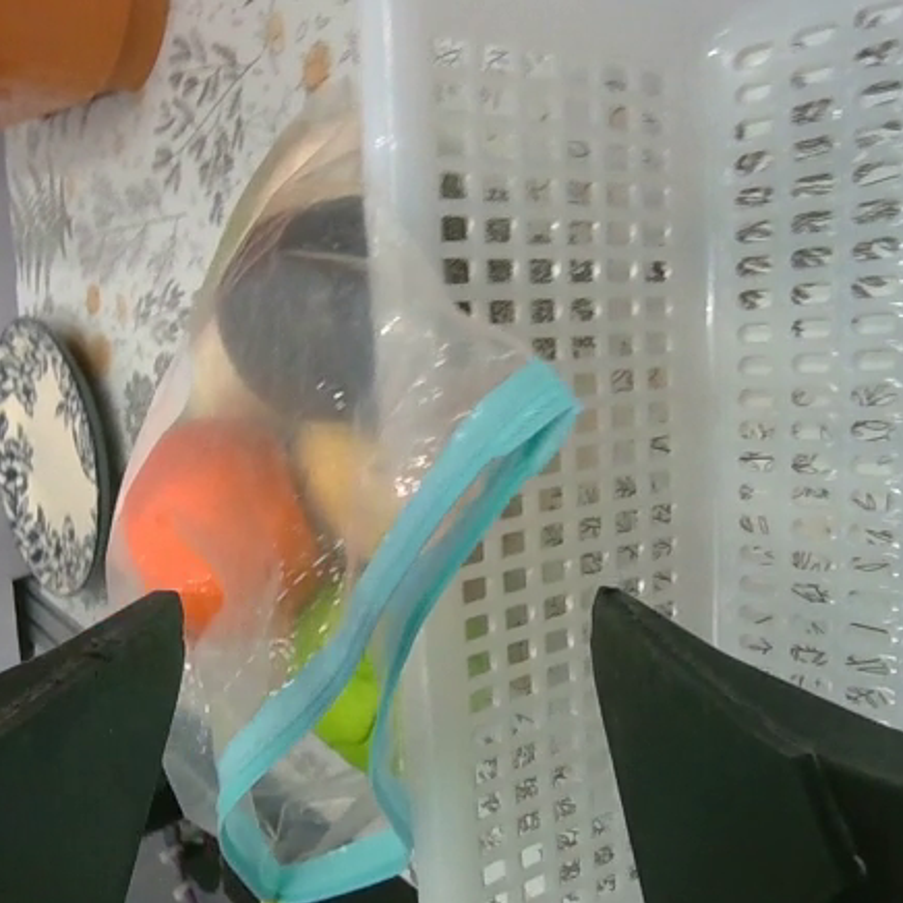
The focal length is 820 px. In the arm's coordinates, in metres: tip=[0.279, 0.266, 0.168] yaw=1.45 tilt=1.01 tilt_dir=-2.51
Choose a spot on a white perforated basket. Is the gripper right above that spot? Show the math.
White perforated basket: at (763, 218)
Spot straight below the gripper: (751, 503)
Gap right in the picture: about -0.002 m
Gap up in the picture: about 0.082 m
Picture right, in the arm's axes = (cos(yaw), sin(yaw)) = (cos(1.45), sin(1.45)) = (0.121, 0.993)
Picture up, in the arm's axes = (-sin(yaw), cos(yaw)) = (-0.993, 0.121)
Move = gap right * picture right + gap up * picture up = -0.002 * (0.121, 0.993) + 0.082 * (-0.993, 0.121) = (-0.082, 0.008) m
Target = tip + move = (0.279, 0.266) + (-0.082, 0.008) = (0.197, 0.274) m
Length of the move = sqrt((-0.082)^2 + 0.008^2) = 0.082 m
Lined up (within 0.02 m)? 0.082 >= 0.02, so no
